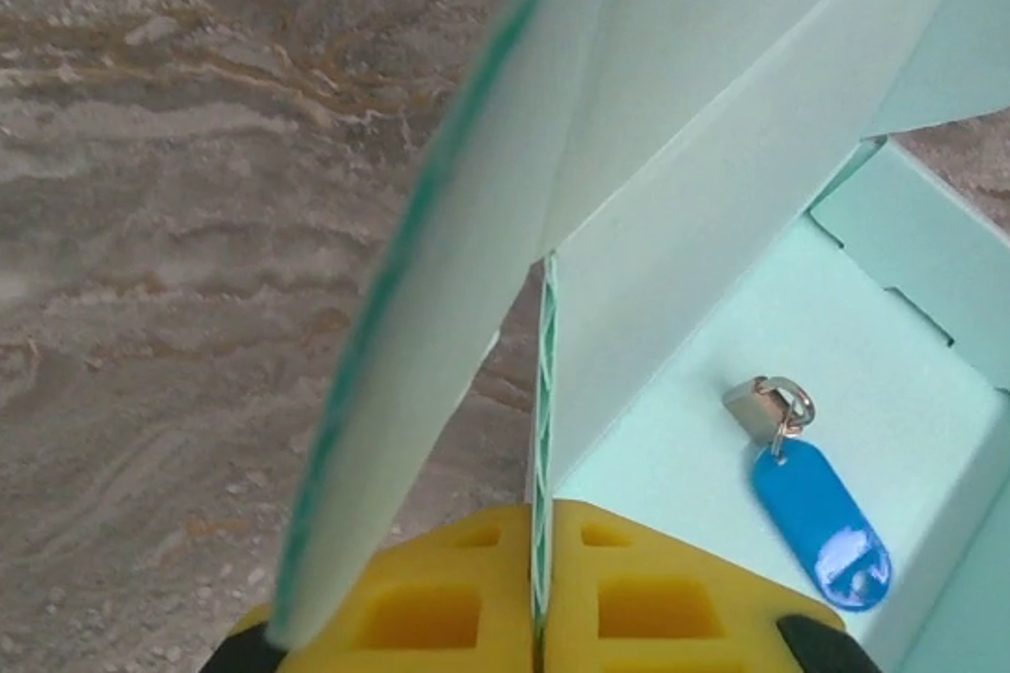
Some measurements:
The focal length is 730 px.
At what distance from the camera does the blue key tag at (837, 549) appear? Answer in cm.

19.3 centimetres.

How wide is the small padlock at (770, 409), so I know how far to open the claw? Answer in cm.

1.9 centimetres.

